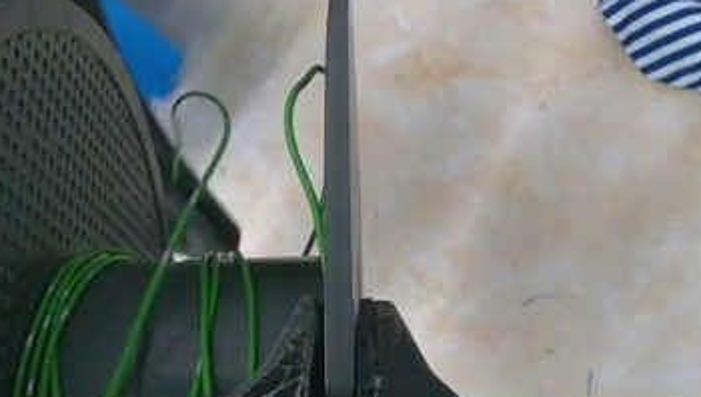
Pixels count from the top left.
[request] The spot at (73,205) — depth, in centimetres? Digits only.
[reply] 18.0
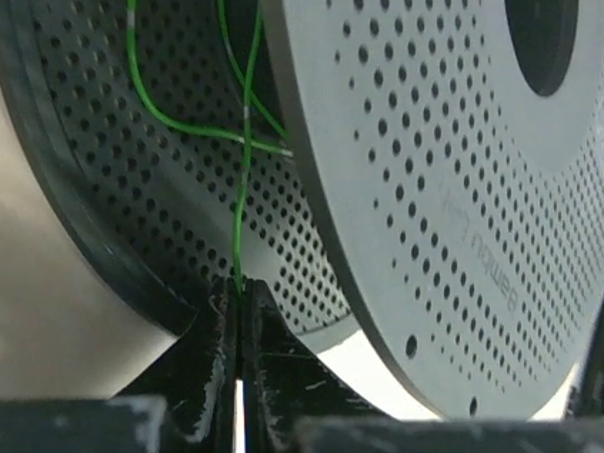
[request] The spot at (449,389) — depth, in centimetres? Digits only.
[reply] 10.5
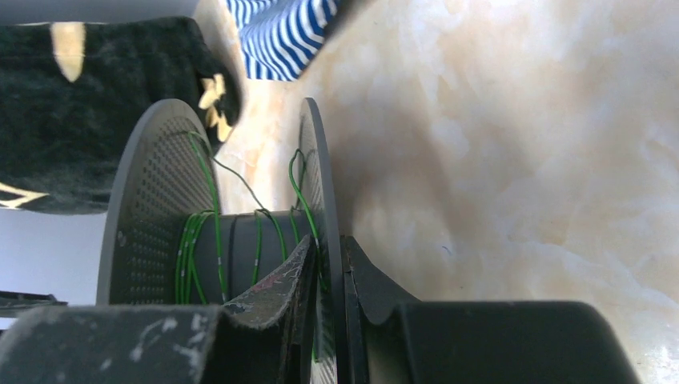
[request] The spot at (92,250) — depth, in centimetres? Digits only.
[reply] 76.6
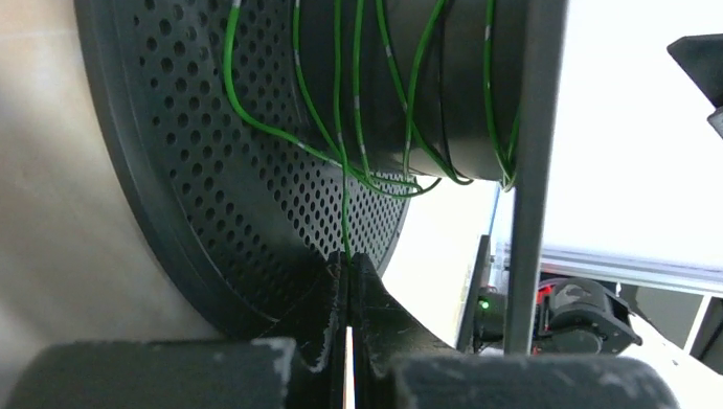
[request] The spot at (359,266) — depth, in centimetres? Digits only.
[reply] 12.6
